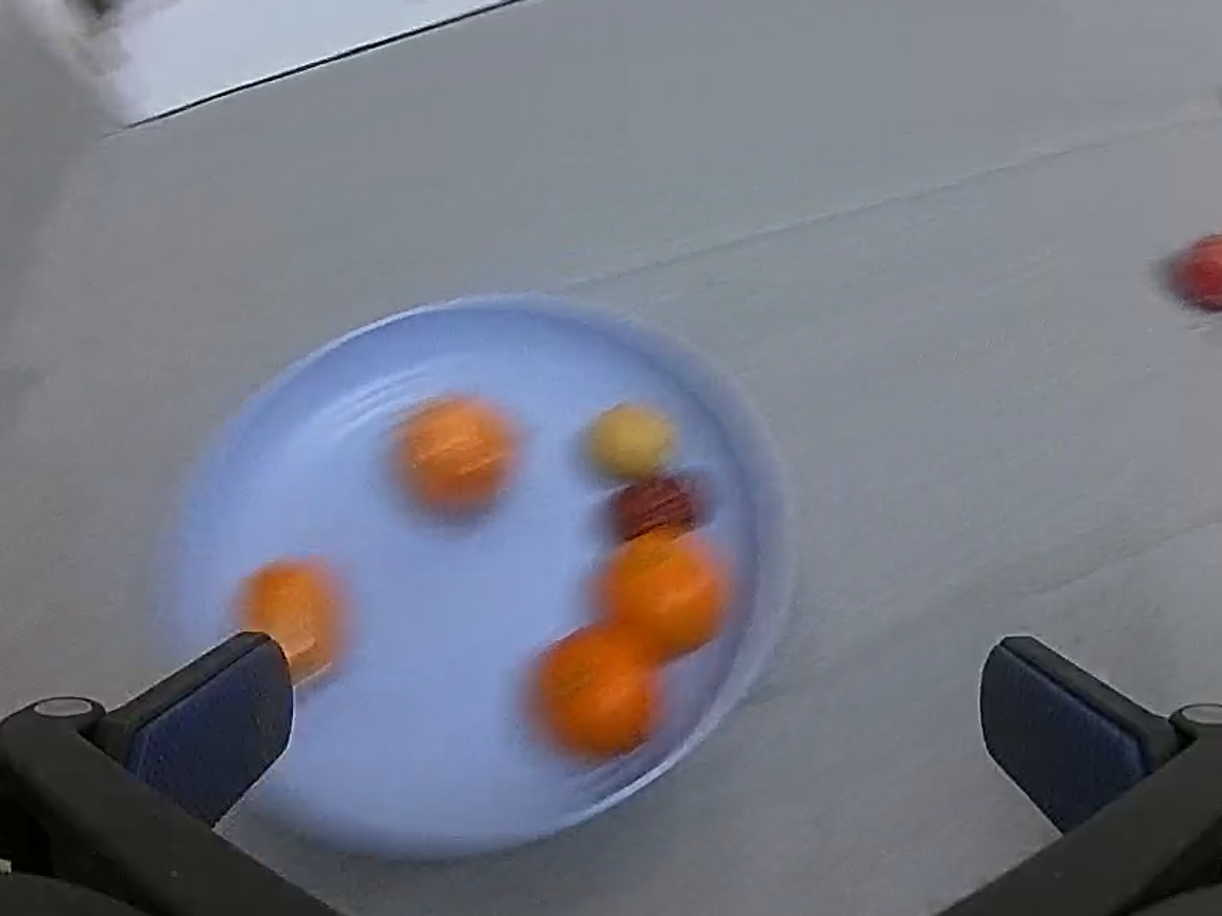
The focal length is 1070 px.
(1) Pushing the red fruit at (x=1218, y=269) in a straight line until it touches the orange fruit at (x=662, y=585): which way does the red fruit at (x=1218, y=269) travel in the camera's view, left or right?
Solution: left
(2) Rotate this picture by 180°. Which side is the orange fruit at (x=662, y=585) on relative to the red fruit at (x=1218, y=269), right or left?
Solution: right
